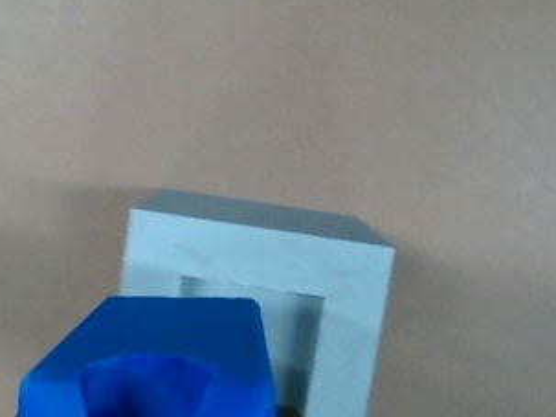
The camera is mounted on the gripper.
the spot at pixel (145,261) depth estimate: 23.9 cm
nearer to lens (the spot at pixel (151,164) / the spot at pixel (217,326)): The spot at pixel (217,326)
depth reading for the spot at pixel (322,39): 31.2 cm
the spot at pixel (307,285) distance to camera: 24.7 cm
farther item, the spot at pixel (215,406) vs the spot at pixel (191,256): The spot at pixel (191,256)
